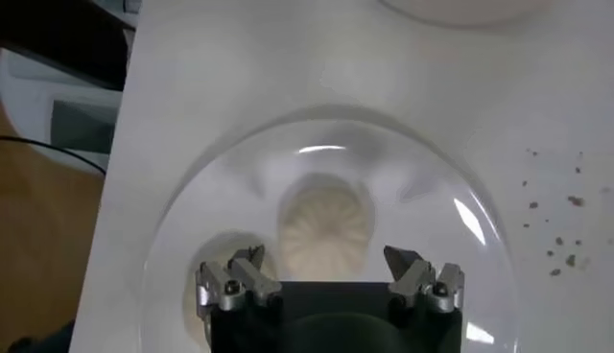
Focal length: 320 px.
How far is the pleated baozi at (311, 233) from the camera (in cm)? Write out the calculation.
Physical span: about 8.3 cm
Endpoints: (279, 233), (370, 233)
Span in the image = 370 - 279 = 91 px
Depth = focal length * physical span / span in the image = 320 * 8.3 / 91 = 29.2 cm
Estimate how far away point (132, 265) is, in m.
0.29
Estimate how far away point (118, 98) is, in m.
0.80
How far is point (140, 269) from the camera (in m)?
0.29
